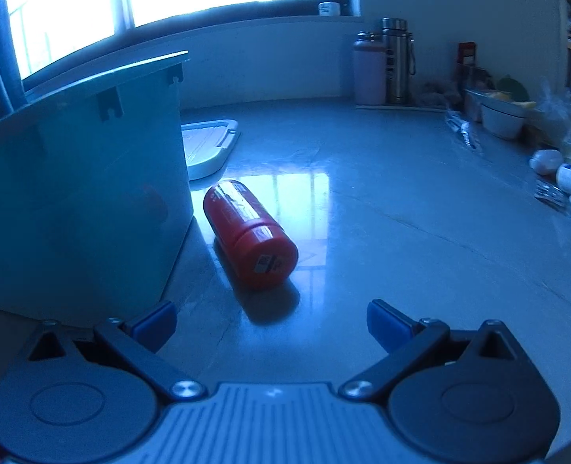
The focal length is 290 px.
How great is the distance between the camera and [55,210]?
0.11 metres

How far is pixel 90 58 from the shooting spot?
75.5cm

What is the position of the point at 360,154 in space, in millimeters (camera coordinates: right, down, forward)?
(115, -118, 425)

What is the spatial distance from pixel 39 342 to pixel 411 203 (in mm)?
340

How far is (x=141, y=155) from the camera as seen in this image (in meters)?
0.18

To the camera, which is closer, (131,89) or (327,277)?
(131,89)

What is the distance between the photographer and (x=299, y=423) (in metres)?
0.04

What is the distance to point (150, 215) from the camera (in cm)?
19.9

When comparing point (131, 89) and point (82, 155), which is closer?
point (82, 155)

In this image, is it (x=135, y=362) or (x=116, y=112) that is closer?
(x=135, y=362)

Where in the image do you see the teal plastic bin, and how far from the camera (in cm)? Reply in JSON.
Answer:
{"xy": [79, 205], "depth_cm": 11.9}

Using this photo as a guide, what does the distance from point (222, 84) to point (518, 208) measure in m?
0.78

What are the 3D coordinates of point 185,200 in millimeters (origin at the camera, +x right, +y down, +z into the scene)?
(-100, -32, 278)

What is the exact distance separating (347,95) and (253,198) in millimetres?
661

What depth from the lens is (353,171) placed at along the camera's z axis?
1.252 feet

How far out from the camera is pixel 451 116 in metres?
0.52

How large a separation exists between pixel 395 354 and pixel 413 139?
1.610ft

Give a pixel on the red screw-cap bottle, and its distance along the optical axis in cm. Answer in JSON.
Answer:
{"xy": [251, 236], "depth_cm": 20.6}

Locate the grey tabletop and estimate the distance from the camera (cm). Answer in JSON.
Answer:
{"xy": [415, 220], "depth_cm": 28.6}

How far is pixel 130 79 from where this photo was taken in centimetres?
12.5

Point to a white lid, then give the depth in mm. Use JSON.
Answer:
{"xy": [209, 149], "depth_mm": 431}
